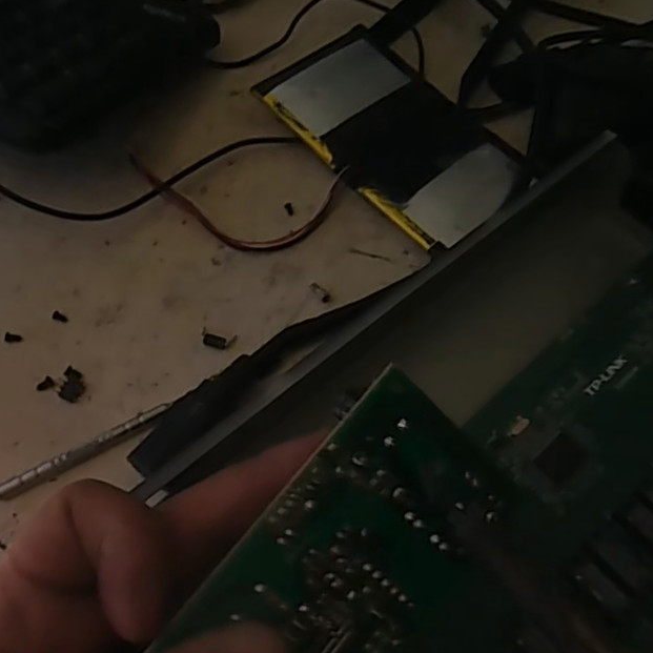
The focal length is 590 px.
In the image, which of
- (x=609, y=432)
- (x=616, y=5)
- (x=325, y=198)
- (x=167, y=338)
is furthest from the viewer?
(x=616, y=5)

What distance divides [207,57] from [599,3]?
264 mm

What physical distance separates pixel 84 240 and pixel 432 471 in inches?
8.60

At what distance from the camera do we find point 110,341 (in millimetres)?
265

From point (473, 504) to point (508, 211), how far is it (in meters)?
0.145

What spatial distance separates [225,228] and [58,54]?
0.378 feet

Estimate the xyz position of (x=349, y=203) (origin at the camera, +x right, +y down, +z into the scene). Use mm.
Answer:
(12, -63, 303)

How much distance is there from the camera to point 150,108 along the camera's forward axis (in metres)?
0.322

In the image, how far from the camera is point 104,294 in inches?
10.85

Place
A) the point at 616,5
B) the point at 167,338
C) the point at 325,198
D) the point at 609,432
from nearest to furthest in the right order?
the point at 609,432 → the point at 167,338 → the point at 325,198 → the point at 616,5

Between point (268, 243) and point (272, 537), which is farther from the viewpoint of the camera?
point (268, 243)

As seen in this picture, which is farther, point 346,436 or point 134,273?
point 134,273

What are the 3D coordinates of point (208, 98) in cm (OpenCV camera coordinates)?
(-6.7, -13.0, 33.6)

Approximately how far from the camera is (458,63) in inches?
13.83

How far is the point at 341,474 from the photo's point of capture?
0.135 m

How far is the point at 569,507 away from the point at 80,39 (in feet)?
1.017

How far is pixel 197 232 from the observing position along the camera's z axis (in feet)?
0.965

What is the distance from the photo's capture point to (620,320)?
270mm

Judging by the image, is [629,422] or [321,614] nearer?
[321,614]

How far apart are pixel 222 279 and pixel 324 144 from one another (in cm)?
9.0

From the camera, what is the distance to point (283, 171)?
31.4 cm

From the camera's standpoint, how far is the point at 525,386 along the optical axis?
0.252m

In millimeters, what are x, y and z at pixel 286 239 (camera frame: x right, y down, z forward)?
(-20, -44, 295)
